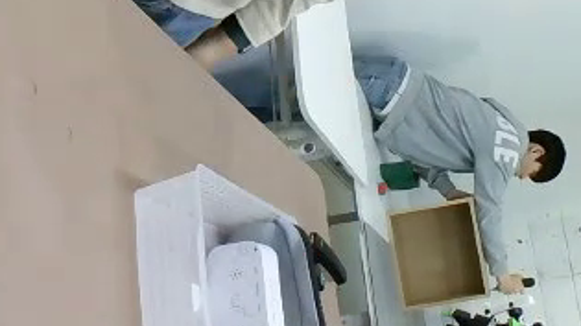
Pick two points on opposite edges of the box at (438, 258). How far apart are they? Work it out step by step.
Real size: about 35.1 cm
Endpoints: (429, 207), (447, 303)
Size in pixels = sqrt((447 - 429)^2 + (303 - 207)^2) = 98 px
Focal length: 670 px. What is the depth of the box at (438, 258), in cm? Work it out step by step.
Depth = focal length * real size / size in pixels = 670 * 35.1 / 98 = 240.0 cm
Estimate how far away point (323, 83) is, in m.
1.524
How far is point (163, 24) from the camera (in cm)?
85.6
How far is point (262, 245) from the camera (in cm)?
72.4
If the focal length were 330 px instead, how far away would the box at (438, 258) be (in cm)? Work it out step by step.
Depth = focal length * real size / size in pixels = 330 * 35.1 / 98 = 118.2 cm
